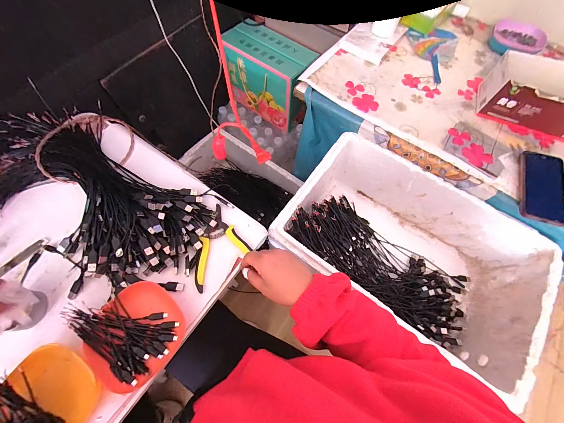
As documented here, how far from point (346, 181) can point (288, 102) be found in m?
0.35

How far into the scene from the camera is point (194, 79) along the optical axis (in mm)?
806

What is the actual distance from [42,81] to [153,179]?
33.2cm

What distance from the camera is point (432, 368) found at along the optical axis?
0.27 metres

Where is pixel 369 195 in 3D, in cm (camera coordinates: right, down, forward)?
(26.9, -5.0, 73.8)

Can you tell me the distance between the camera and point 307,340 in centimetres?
30.2

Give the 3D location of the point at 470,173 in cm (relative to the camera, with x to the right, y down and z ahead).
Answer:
(41.3, -8.4, 52.4)

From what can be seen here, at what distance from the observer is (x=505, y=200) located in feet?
1.65

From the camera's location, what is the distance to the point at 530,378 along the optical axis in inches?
15.81

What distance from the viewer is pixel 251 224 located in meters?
0.49

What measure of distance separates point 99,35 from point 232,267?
0.64m

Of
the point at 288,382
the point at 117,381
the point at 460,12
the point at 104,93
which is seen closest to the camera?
the point at 288,382

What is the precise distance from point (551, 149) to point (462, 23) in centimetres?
49.4

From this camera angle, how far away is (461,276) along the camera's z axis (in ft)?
2.15

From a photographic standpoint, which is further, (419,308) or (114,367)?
(419,308)

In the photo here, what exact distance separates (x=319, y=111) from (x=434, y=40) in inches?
16.80

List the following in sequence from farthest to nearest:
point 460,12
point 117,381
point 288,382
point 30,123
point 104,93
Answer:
point 460,12 > point 104,93 > point 30,123 > point 117,381 > point 288,382

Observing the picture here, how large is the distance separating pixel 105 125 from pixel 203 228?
15.92 inches

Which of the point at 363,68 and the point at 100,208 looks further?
the point at 363,68

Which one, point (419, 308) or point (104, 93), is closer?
point (419, 308)

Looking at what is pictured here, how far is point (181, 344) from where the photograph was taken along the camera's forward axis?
0.40 m

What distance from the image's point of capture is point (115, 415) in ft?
1.17

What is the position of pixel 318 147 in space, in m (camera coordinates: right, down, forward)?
(0.114, -0.201, 0.757)
